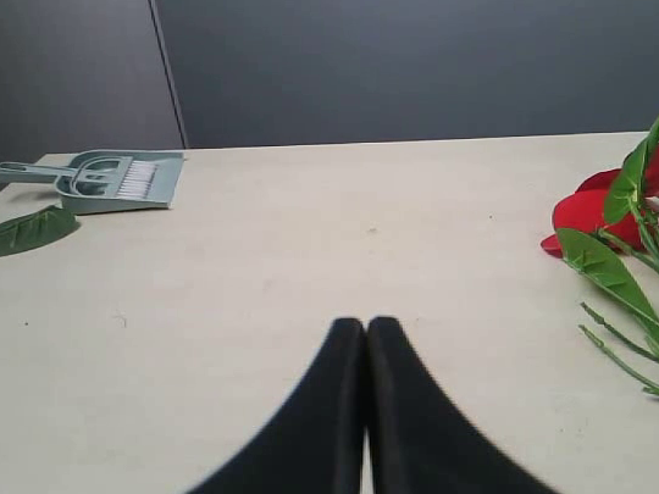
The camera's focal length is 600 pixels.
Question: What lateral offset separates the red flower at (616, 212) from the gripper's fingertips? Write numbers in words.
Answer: Right seven inches

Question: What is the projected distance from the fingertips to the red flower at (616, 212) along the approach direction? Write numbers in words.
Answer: Twelve inches

